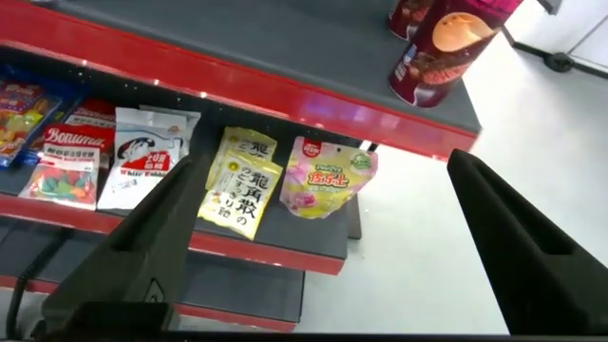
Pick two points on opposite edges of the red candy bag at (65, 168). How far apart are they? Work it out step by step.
Actual span ≈ 15.6 cm
Opposite edges: (57, 202), (76, 127)
Apparent span = √((76 − 57)² + (202 − 127)²) = 77 px
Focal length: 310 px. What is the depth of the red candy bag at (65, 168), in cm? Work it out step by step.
Distance = focal length × actual span ÷ apparent span = 310 × 15.6 ÷ 77 = 62.8 cm
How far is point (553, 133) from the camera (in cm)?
234.0
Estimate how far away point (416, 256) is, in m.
1.375
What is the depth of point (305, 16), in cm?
40.0
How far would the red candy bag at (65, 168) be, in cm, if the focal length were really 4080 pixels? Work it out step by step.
Distance = focal length × actual span ÷ apparent span = 4080 × 15.6 ÷ 77 = 826.6 cm
